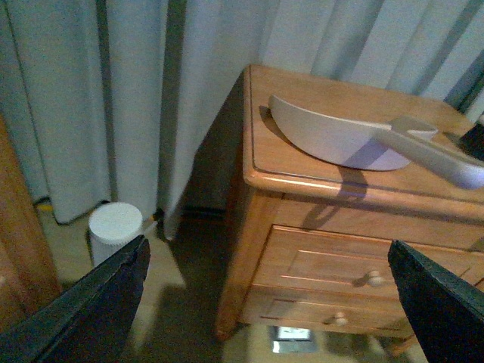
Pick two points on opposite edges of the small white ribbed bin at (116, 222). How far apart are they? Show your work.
Physical size ≈ 12.3 cm
Opposite edges: (91, 241), (135, 208)
Size in the image = √((135 - 91)² + (241 - 208)²) = 55 px
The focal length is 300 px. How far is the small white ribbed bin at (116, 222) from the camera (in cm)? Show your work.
Depth = focal length × physical size / size in the image = 300 × 12.3 / 55 = 67.1 cm
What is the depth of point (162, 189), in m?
0.811
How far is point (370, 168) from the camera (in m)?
0.387
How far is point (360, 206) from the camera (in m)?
0.389
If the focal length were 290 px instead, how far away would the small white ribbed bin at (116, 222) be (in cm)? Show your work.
Depth = focal length × physical size / size in the image = 290 × 12.3 / 55 = 64.9 cm
